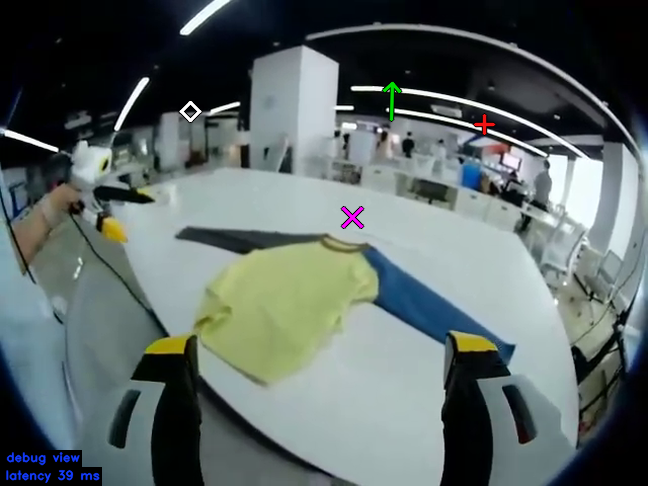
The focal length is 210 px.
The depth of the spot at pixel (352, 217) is 0.80 meters.
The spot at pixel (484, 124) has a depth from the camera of 4.68 meters.
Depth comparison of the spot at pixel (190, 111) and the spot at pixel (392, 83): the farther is the spot at pixel (190, 111).
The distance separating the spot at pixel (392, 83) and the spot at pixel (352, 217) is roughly 5.21 meters.
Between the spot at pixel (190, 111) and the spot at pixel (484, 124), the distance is 9.63 meters.
